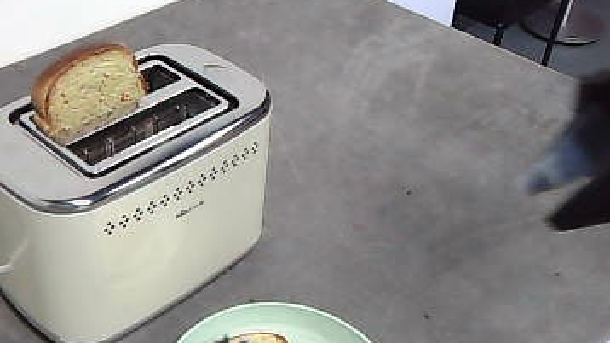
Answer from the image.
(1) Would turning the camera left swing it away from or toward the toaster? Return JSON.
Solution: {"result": "toward"}
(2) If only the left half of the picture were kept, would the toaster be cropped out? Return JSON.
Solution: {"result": "no"}
